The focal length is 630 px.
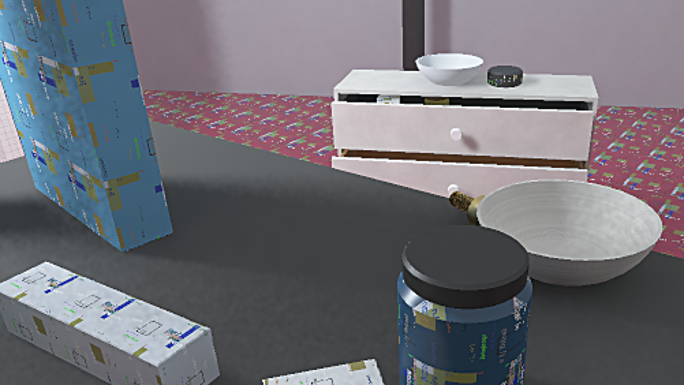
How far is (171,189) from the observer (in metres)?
0.724

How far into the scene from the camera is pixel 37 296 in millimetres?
458

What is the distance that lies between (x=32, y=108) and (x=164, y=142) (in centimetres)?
23.0

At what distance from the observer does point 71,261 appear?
0.585 metres

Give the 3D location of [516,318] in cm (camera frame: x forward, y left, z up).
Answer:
(32.1, -9.2, -6.7)

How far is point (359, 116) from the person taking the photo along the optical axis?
4.857 ft

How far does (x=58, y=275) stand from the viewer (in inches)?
19.07

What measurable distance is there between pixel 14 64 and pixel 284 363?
16.42 inches

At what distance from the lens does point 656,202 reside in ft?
7.524

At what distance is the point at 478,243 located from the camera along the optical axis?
13.64 inches

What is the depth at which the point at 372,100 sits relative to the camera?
1665 mm

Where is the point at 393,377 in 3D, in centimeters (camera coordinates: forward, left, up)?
(40.9, -3.5, -12.3)
